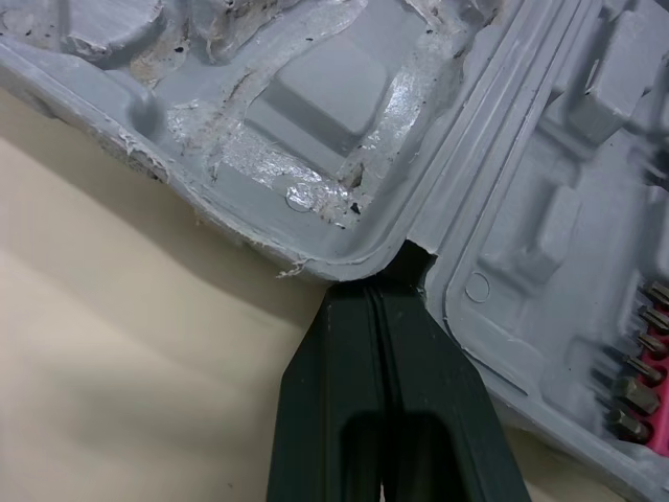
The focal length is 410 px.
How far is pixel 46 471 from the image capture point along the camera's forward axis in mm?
80

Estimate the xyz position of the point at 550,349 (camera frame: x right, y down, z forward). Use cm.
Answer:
(5.7, 2.6, 10.6)

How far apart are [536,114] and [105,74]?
0.10 metres

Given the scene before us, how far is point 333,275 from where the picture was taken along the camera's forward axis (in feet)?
0.26

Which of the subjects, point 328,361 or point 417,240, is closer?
point 328,361

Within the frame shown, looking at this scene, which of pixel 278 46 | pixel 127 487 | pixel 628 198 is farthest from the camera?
pixel 628 198

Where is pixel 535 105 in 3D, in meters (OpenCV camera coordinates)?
(0.054, -0.039, 0.106)

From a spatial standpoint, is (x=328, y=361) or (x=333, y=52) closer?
(x=328, y=361)

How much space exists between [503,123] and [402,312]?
0.06 metres

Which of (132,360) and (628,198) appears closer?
(132,360)

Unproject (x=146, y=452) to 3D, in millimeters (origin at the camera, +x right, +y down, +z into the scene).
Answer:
(-39, 42, 85)

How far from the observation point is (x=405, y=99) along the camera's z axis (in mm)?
113

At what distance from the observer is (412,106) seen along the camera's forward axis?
11.3 cm

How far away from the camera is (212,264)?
3.89 inches

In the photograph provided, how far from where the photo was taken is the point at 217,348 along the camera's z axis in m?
0.09

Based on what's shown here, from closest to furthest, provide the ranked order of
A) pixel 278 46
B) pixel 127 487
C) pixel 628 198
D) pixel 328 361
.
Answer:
pixel 328 361 → pixel 127 487 → pixel 278 46 → pixel 628 198

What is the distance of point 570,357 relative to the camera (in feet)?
0.35

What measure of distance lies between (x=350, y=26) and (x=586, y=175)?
8.5 centimetres

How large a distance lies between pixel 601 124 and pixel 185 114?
4.65 inches

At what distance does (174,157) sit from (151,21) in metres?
0.03

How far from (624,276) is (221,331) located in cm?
11.3

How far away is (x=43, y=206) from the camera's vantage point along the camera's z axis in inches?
3.63

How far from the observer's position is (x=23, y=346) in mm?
85
